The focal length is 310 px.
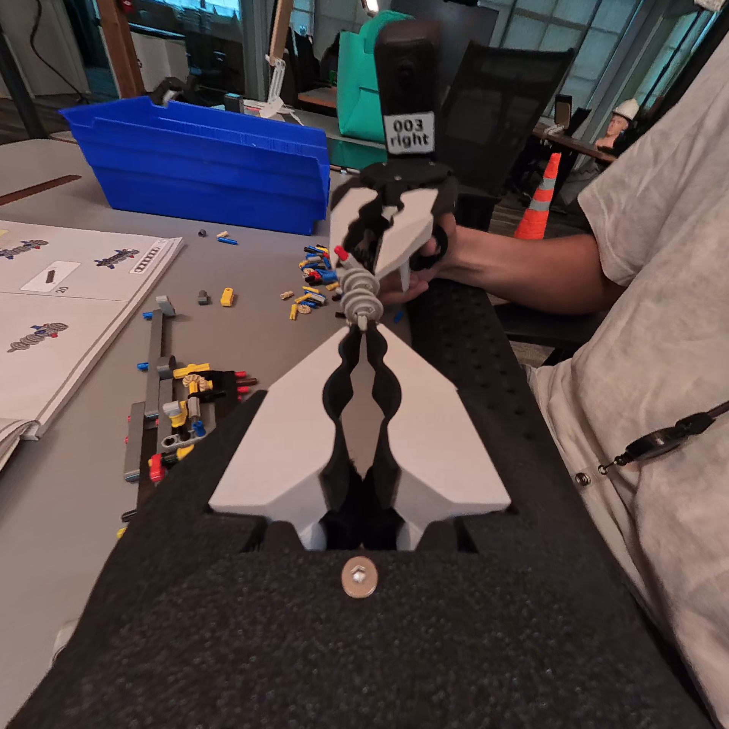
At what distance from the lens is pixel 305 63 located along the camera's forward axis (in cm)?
303.1

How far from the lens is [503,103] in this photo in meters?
1.01

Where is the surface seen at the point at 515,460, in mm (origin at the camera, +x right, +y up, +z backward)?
(37, -23, -75)

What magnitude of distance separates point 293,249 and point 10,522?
0.36m

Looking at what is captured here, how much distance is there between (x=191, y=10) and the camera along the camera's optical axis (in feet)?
14.08

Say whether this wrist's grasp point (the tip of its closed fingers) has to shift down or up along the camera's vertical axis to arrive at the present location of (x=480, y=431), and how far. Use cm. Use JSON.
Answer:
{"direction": "down", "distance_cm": 3.2}

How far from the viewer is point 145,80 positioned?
3.65 metres

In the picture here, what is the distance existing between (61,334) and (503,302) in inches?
19.35

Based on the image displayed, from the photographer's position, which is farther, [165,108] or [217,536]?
[165,108]

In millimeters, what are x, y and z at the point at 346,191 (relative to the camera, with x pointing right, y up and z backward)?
(-14, 134, -237)

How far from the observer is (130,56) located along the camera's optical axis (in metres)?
3.04

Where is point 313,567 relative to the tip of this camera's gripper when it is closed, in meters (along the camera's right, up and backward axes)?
(-0.009, -0.048, 0.102)

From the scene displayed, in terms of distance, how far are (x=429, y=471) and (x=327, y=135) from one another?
132.4 centimetres

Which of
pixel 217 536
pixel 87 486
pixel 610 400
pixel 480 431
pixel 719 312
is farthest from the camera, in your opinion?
pixel 610 400

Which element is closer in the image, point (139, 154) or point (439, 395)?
point (439, 395)

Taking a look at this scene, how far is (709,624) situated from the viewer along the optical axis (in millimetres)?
160

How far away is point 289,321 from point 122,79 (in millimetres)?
4691

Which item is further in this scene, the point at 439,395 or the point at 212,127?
the point at 212,127

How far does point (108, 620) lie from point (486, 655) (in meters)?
0.06

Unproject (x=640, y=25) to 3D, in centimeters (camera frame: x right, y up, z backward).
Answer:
(408.3, 502.2, -452.8)

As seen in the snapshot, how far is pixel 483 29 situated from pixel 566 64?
19.633ft

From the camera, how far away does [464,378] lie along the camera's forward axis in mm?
250

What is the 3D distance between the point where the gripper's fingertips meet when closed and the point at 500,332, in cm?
21.0

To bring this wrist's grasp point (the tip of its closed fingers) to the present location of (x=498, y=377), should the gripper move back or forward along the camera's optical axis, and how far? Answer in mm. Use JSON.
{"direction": "forward", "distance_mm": 104}

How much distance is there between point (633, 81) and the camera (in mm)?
4595

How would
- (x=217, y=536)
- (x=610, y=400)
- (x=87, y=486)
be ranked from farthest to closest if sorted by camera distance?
1. (x=610, y=400)
2. (x=87, y=486)
3. (x=217, y=536)

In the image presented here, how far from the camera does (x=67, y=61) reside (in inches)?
142.93
